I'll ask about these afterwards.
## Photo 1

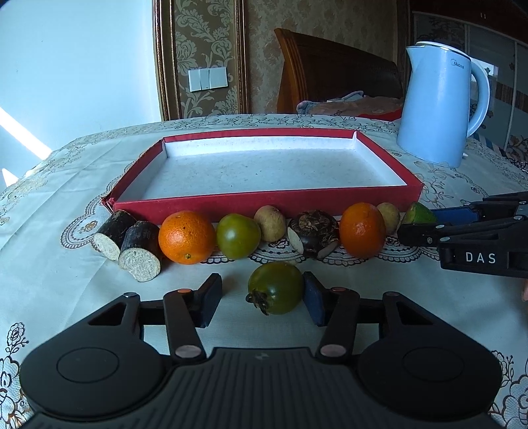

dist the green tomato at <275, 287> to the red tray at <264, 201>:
95 millimetres
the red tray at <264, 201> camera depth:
208 millimetres
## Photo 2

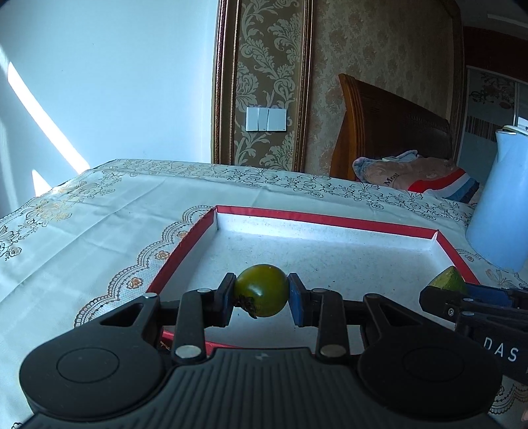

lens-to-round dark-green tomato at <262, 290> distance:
130 millimetres
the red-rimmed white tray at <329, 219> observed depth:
300 millimetres
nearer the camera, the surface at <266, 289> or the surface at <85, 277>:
the surface at <266, 289>
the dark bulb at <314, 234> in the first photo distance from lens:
180 millimetres
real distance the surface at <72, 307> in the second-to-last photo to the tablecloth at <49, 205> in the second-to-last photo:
230 millimetres
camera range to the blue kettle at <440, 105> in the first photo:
315 millimetres
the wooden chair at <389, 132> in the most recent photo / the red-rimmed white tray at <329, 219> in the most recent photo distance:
1194 millimetres
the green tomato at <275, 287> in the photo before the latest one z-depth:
128 millimetres
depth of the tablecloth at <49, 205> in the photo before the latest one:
266 millimetres
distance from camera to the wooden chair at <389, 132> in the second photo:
1187 millimetres
